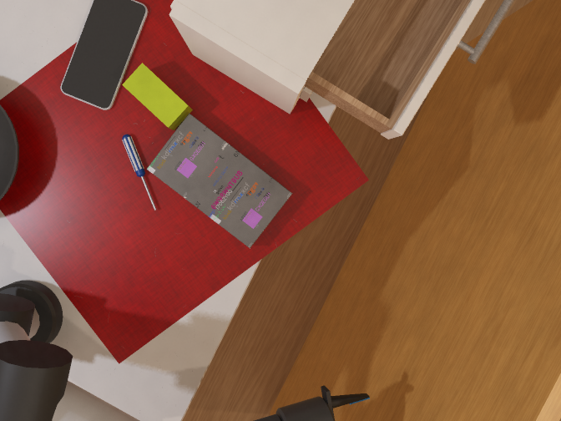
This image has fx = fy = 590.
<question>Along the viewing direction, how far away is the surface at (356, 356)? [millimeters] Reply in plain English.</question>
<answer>Roughly 1207 millimetres.</answer>
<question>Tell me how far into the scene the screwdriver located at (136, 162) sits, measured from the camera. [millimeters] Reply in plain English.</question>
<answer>Its depth is about 834 millimetres.</answer>
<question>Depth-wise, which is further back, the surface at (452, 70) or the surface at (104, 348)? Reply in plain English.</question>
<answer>The surface at (452, 70), I'd say.</answer>
